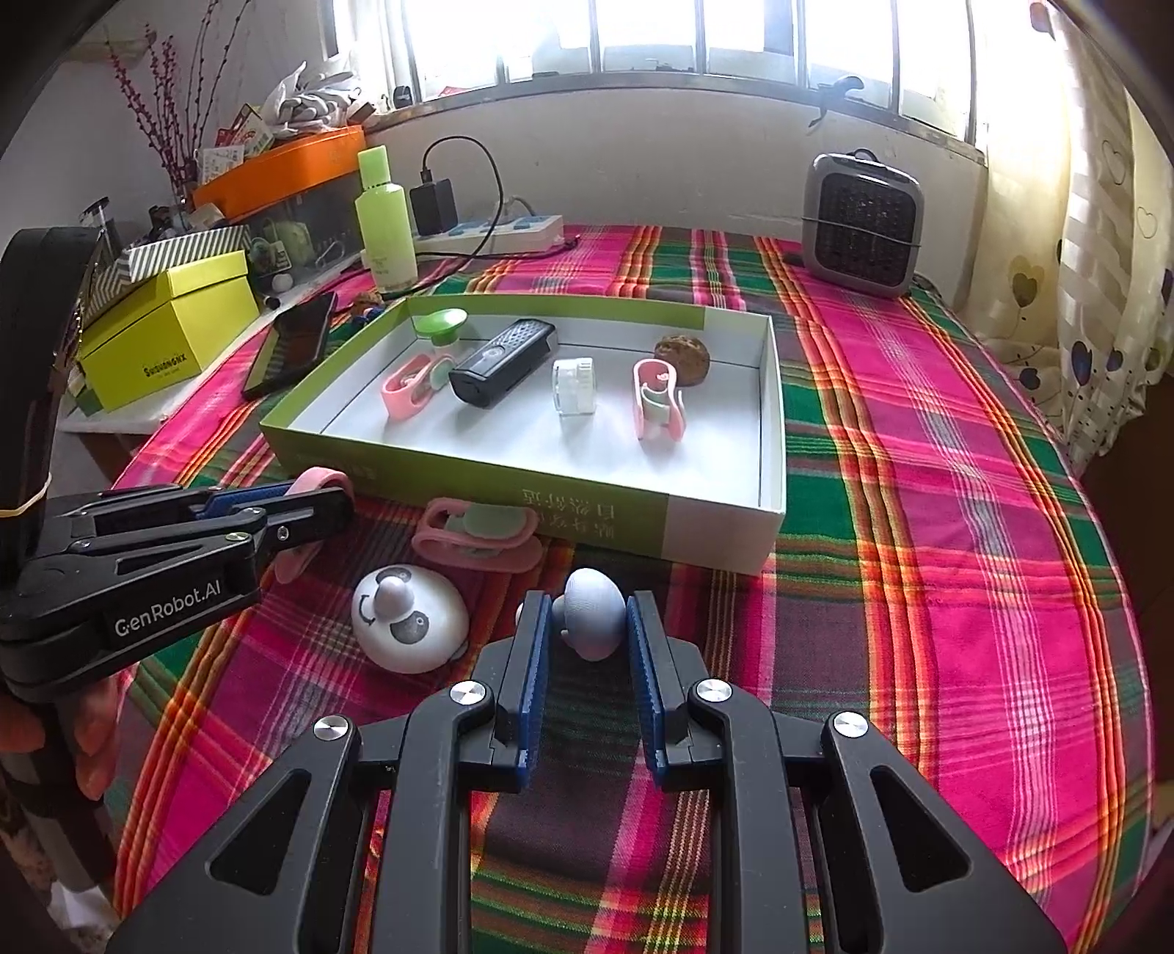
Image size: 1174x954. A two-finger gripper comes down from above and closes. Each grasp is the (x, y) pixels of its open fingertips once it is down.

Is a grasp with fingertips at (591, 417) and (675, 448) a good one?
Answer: No

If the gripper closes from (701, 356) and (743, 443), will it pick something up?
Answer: No

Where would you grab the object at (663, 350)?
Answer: [[614, 386], [707, 407]]

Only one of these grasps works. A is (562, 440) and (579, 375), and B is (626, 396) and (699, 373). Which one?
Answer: A

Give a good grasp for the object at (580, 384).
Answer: [[535, 407], [616, 403]]

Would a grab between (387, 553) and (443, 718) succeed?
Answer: Yes

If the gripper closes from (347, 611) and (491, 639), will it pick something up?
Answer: Yes

